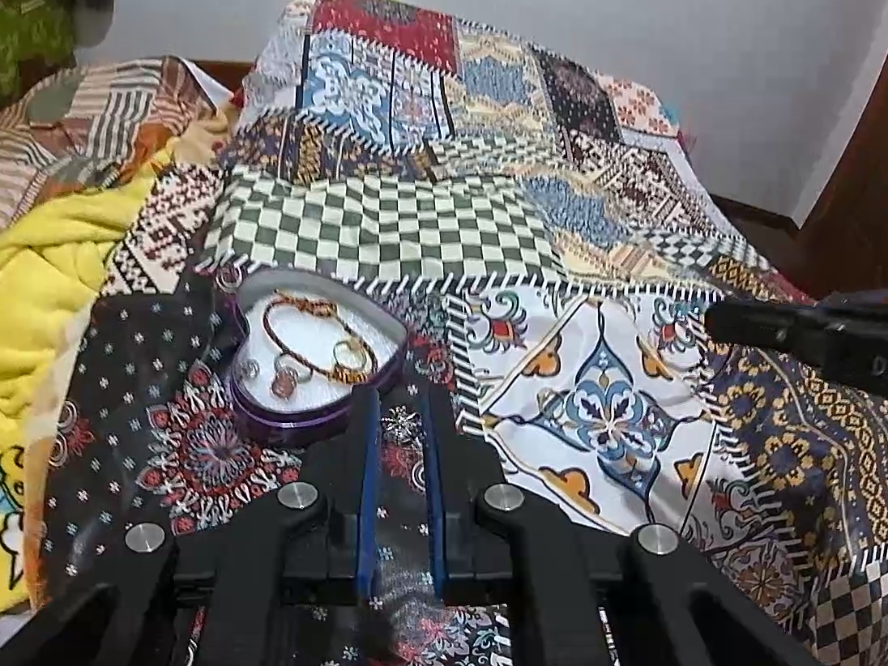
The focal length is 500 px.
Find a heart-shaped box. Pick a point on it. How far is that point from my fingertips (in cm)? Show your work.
Where the fingertips would meet: pixel (402, 405), depth ≈ 13.1 cm
Heart-shaped box: pixel (313, 365), depth ≈ 25.3 cm
Ahead = object depth - fingertip depth = 25.3 - 13.1 = 12.2 cm
Right of the fingertips ≈ -4.6 cm
Down from the fingertips ≈ 1.2 cm
Distance = sqrt(ahead^2 + right^2 + down^2) = sqrt(12.2^2 + (-4.6)^2 + 1.2^2) = 13.1 cm
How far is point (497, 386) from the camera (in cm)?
29.2
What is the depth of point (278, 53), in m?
0.64
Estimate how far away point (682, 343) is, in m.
0.34
